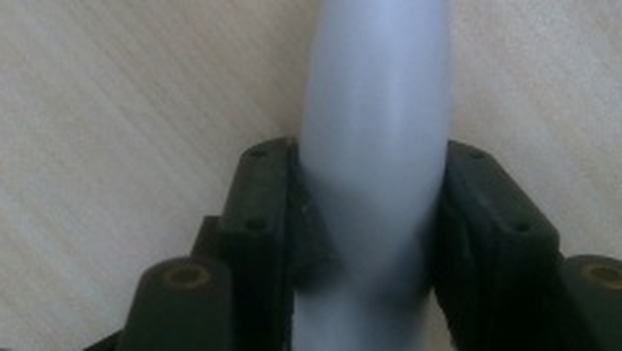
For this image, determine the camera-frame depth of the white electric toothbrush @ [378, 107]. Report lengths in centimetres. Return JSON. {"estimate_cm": 8.1}
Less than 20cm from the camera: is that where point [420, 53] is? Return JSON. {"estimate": true}
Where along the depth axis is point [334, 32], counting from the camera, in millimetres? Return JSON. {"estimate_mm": 82}
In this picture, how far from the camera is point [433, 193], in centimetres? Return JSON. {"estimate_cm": 8.7}
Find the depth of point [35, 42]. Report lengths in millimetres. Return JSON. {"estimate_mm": 108}
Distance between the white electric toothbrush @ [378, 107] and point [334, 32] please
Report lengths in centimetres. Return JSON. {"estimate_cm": 1.3}
